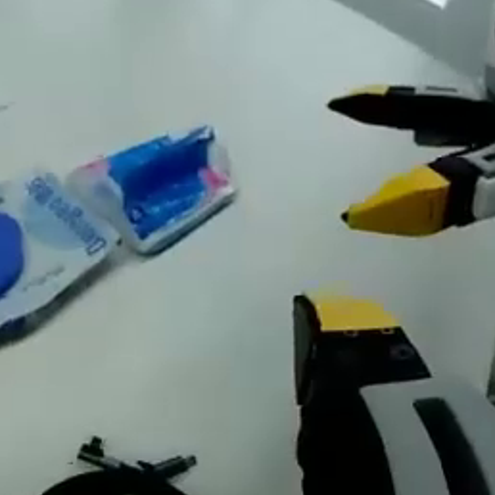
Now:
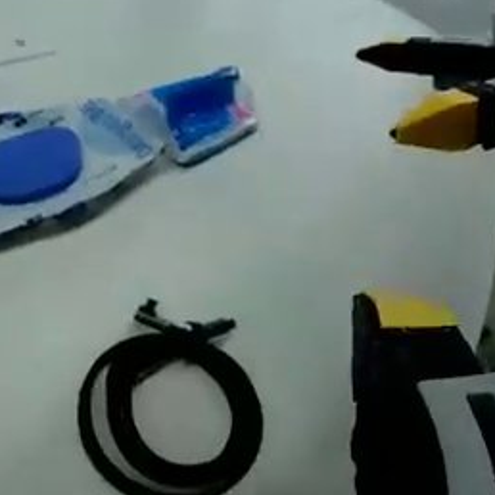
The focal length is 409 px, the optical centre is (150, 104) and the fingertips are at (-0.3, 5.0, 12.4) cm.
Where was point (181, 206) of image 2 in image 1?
[140, 304]
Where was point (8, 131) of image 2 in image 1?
out of view
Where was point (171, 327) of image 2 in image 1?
[120, 466]
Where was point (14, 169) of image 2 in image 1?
out of view
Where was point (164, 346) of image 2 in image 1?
[112, 484]
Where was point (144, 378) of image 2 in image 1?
out of view
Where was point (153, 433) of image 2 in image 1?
out of view
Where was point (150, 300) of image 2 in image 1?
[95, 437]
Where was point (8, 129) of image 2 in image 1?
out of view
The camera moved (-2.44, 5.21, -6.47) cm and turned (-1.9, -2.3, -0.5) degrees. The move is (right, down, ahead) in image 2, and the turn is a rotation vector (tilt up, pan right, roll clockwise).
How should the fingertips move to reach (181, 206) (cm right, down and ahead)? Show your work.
Match in image 1: (140, 304)
Lens distortion: too large to triangulate
Depth by eye ~ 33.0 cm
Right of the camera ~ 2.5 cm
Down from the camera ~ 8.4 cm
Offset = (right, down, depth) - fingertips = (2.5, 8.4, 33.0) - (-0.3, 5.0, 12.4) = (2.8, 3.4, 20.6) cm
Between the fingers? no
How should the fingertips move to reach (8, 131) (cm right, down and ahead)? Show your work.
Match in image 1: out of view, so can't triangulate
Depth by eye ~ 35.1 cm
Right of the camera ~ -12.8 cm
Down from the camera ~ 2.4 cm
Offset = (right, down, depth) - fingertips = (-12.8, 2.4, 35.1) - (-0.3, 5.0, 12.4) = (-12.5, -2.6, 22.7) cm
Between the fingers? no
